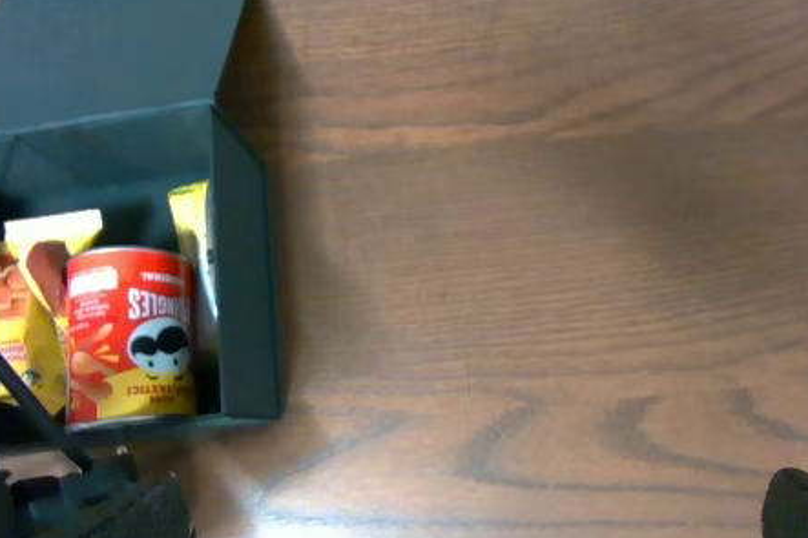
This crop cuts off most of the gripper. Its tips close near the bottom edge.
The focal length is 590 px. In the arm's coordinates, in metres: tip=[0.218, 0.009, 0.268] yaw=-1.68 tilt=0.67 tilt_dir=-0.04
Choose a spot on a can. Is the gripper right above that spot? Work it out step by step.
Can: at (130, 283)
Going straight down, the gripper lands at: (489, 463)
Error right in the image ≈ -0.201 m
Error up in the image ≈ 0.096 m
Image right, in the arm's axes = (cos(yaw), sin(yaw)) = (cos(-1.68), sin(-1.68)) = (-0.109, -0.994)
Image up, in the arm's axes = (-sin(yaw), cos(yaw)) = (0.994, -0.109)
Move = error right × image right + error up × image up = -0.201 × (-0.109, -0.994) + 0.096 × (0.994, -0.109) = (0.117, 0.189) m
Goal = tip + move = (0.218, 0.009) + (0.117, 0.189) = (0.335, 0.198) m
Length of the move = √(0.117² + 0.189²) = 0.222 m
Lined up (within 0.02 m)? 0.222 ≥ 0.02, so no
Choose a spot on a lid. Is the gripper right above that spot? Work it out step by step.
Lid: at (97, 46)
Going straight down, the gripper lands at: (489, 463)
Error right in the image ≈ -0.255 m
Error up in the image ≈ 0.259 m
Image right, in the arm's axes = (cos(yaw), sin(yaw)) = (cos(-1.68), sin(-1.68)) = (-0.109, -0.994)
Image up, in the arm's axes = (-sin(yaw), cos(yaw)) = (0.994, -0.109)
Move = error right × image right + error up × image up = -0.255 × (-0.109, -0.994) + 0.259 × (0.994, -0.109) = (0.285, 0.225) m
Goal = tip + move = (0.218, 0.009) + (0.285, 0.225) = (0.503, 0.234) m
Length of the move = √(0.285² + 0.225²) = 0.363 m
Lined up (within 0.02 m)? 0.363 ≥ 0.02, so no
